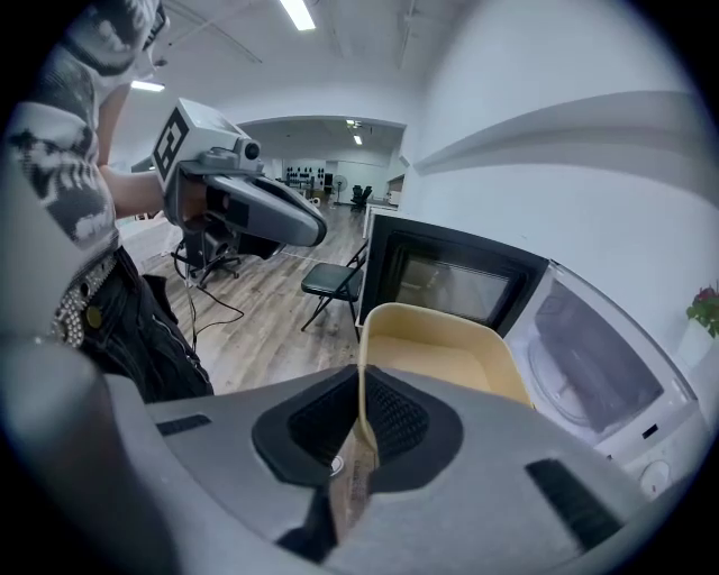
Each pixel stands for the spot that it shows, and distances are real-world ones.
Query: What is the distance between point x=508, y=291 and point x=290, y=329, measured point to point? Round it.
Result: Approximately 1.35 metres
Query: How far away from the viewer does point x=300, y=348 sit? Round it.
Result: Approximately 1.13 metres
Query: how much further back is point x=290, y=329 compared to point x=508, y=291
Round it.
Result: Approximately 0.98 metres
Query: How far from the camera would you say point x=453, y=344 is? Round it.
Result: Approximately 0.16 metres
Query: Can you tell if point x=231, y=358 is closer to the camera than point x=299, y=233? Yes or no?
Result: No
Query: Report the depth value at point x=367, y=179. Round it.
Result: Approximately 4.23 metres
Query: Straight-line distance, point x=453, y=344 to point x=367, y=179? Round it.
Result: Approximately 4.99 metres
